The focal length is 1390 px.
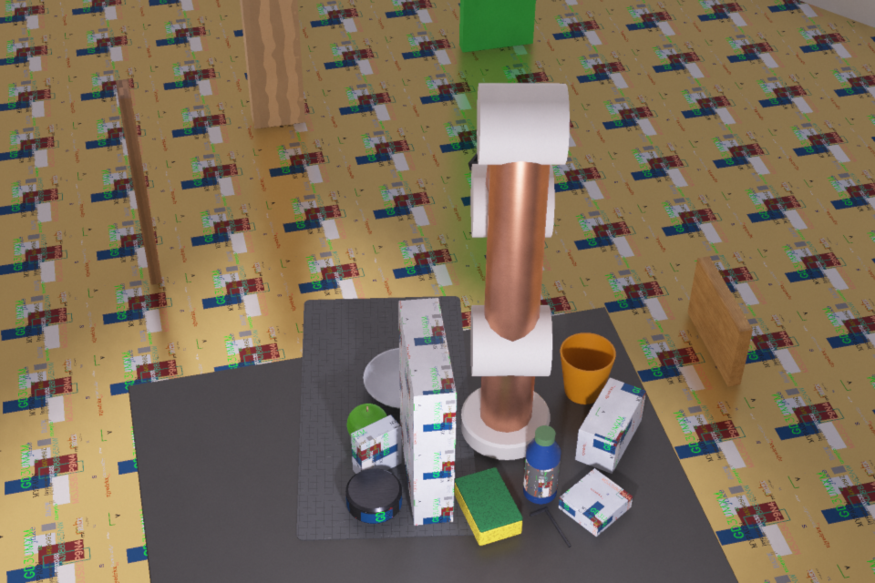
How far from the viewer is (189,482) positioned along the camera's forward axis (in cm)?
215.5

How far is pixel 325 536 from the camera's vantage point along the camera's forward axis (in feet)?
6.823

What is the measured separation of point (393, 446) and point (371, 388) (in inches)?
6.31

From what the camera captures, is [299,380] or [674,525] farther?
[299,380]

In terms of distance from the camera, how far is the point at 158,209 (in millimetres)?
4130

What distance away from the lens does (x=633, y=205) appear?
4.167m

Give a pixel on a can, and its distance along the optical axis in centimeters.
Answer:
[374, 496], 209.2 centimeters

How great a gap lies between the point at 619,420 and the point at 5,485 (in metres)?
1.802

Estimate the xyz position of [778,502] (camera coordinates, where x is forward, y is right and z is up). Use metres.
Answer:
(3.341, 0.818, -0.506)

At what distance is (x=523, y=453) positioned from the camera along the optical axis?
218.4 cm

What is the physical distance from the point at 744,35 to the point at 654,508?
3093 millimetres

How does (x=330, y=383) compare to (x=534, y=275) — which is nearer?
(x=534, y=275)

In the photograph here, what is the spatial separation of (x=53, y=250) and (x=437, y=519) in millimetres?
2241

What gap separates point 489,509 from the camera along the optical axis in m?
2.072

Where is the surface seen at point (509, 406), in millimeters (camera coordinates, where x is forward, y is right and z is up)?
(2146, 110, -178)

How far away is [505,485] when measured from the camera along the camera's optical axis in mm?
2107

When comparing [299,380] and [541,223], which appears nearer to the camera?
[541,223]

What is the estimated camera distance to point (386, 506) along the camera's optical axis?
2078 mm
